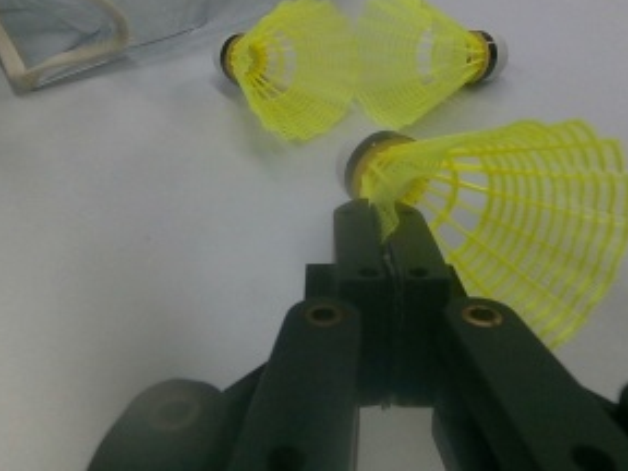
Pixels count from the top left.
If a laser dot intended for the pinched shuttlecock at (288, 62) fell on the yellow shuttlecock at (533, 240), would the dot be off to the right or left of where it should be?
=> Right
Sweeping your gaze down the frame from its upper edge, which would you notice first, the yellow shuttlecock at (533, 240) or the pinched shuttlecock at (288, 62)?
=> The pinched shuttlecock
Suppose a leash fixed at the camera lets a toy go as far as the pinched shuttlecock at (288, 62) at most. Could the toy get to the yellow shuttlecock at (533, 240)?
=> Yes
